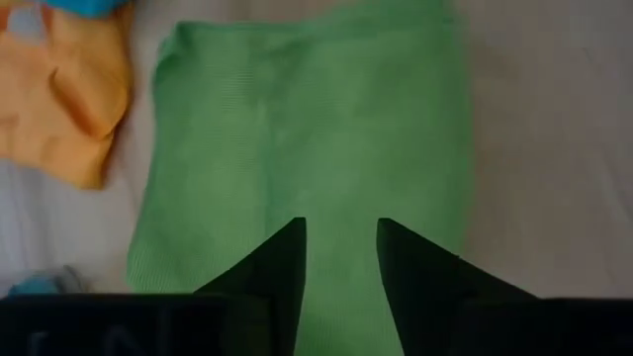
### Could you check if the green towel at (x=313, y=124) is to the left or right of the cloth at (x=64, y=63) in this image?
right

### Judging by the image, which way, down or up, should the green towel at (x=313, y=124) go to reach the cloth at (x=64, y=63)?
up

